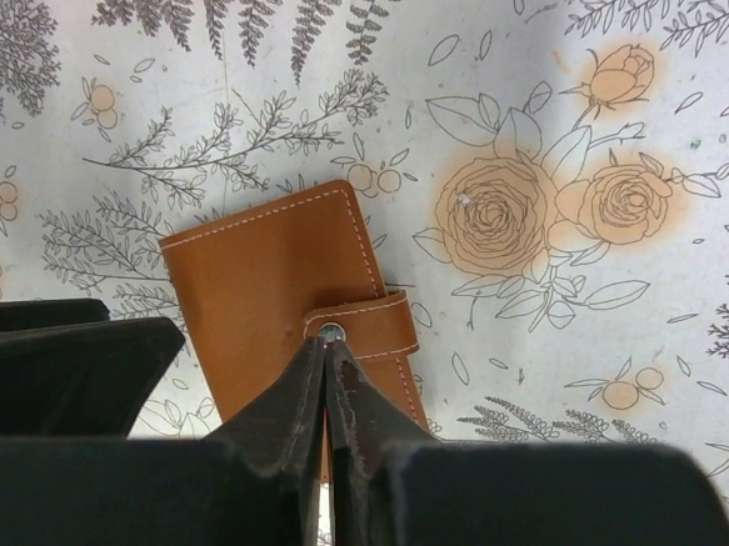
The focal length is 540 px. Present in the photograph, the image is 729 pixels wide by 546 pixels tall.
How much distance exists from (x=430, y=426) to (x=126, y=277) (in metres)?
0.136

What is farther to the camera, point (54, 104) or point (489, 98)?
point (54, 104)

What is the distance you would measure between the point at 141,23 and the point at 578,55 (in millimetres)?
152

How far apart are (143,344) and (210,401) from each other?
6.3cm

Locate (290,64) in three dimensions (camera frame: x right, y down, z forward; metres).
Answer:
(-0.026, -0.073, 0.189)

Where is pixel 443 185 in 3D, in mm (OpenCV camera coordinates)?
(27, -30, 190)

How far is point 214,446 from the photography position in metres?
0.034

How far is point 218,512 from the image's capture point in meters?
0.032

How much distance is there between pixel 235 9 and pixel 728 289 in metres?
0.191

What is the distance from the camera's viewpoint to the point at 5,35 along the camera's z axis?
20.3cm

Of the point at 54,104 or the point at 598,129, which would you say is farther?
the point at 54,104

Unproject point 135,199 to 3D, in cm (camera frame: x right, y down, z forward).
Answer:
(-9.1, -2.9, 20.8)

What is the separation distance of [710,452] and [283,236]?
0.168 m

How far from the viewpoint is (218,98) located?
19.5cm

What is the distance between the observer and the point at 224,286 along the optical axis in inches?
7.80

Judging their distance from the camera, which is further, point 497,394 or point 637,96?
point 497,394

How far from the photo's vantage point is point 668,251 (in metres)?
0.183

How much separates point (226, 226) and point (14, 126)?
103mm

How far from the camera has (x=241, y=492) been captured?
38 millimetres

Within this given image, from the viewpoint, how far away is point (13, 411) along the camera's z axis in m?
0.131

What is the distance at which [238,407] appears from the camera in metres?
0.211
